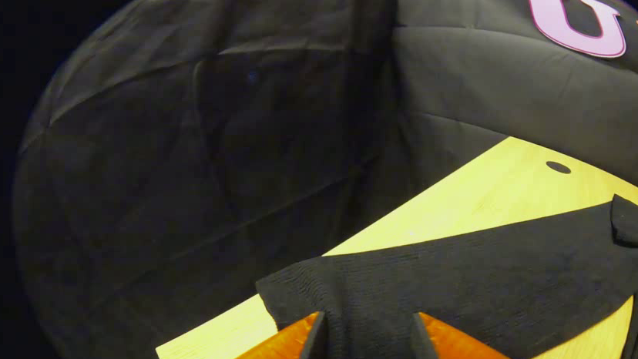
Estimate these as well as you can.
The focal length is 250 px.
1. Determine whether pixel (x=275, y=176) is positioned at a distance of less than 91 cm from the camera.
Yes.
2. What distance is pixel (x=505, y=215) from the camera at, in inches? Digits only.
8.2
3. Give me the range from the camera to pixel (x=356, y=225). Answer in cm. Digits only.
79.2
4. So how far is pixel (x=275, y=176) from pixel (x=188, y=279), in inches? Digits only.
13.2
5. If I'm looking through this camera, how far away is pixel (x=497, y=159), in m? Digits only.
0.347
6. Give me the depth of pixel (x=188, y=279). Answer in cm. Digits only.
45.6
